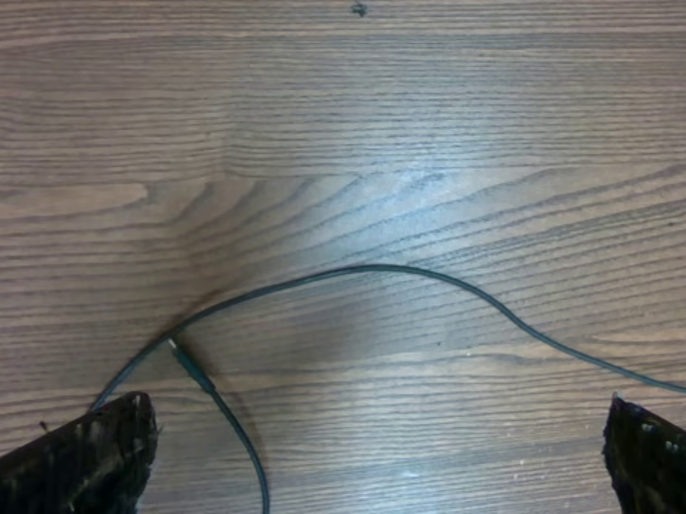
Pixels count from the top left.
<question>Give me the depth of the surface at [300, 344]. Report lengths in centimeters. A rough figure will do. Return JSON.</question>
<answer>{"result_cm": 31}</answer>
<question>How far does the camera sit from the surface at [210, 337], in centimeters? A rough figure will do. Return JSON.</question>
<answer>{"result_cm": 30}</answer>
<question>Give me the range from the camera to the surface at [162, 197]. Report lengths in centimeters. A rough figure will do. Return JSON.</question>
<answer>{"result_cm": 30}</answer>
<question>Give me the depth of the surface at [618, 353]. Report lengths in centimeters. A rough figure will do. Return JSON.</question>
<answer>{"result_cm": 31}</answer>
<question>Give me the depth of the surface at [15, 386]. Report lengths in centimeters. A rough figure will do. Return JSON.</question>
<answer>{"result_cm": 30}</answer>
